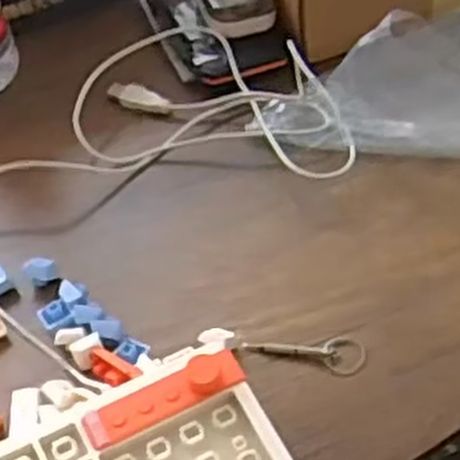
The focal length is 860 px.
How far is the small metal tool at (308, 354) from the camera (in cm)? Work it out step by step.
Opposite edges: (236, 350), (366, 351)
Physical size across the line of sight ≈ 7.5 cm
Apparent size = √((366 - 236)² + (351 - 350)²) = 130 px
Distance = focal length × physical size / apparent size = 860 × 7.5 / 130 = 49.6 cm
